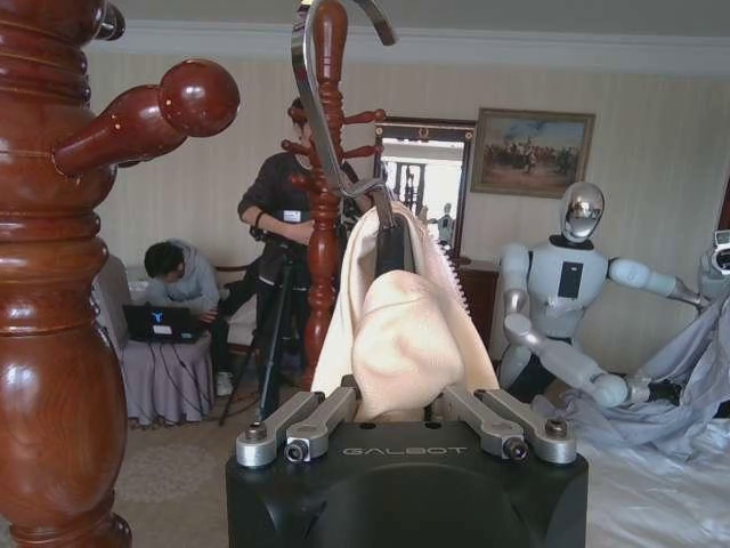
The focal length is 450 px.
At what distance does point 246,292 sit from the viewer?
3.32m

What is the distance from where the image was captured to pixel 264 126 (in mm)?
3504

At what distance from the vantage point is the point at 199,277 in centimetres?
283.0

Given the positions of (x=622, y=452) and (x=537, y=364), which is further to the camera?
(x=537, y=364)

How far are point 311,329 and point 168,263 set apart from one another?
1731 millimetres

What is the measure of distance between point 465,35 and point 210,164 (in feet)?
7.13

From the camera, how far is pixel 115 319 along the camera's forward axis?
237.7 cm

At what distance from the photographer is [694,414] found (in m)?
1.30

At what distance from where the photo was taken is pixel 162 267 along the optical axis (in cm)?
257.7

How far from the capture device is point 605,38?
3093 mm

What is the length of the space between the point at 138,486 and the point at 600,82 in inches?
146.55

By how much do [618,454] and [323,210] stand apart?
3.704 feet

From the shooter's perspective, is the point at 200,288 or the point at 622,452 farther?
the point at 200,288

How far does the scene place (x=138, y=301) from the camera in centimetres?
262.1

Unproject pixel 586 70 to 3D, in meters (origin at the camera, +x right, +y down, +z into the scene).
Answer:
(1.552, -1.476, 3.152)

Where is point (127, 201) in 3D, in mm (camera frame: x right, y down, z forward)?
(-2009, -649, 3736)

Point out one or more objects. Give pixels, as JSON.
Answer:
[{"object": "silver hook", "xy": [314, 103]}, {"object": "red wooden coat stand", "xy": [325, 171]}, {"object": "clothes", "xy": [402, 331]}, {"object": "black hanger", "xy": [394, 244]}]

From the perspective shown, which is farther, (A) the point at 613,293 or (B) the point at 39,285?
(A) the point at 613,293
